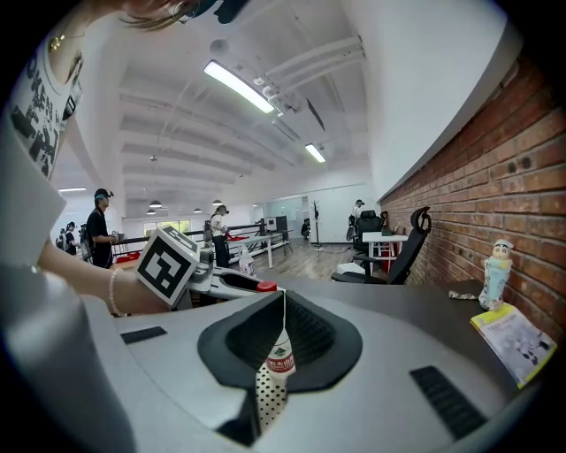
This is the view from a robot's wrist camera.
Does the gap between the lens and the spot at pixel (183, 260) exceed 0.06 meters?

yes

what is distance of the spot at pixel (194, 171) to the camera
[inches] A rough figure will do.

approx. 183 inches

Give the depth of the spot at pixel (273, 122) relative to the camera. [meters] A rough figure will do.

approx. 2.00 meters

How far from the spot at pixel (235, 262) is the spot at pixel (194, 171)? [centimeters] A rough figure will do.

approx. 413 centimeters

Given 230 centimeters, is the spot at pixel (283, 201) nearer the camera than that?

no

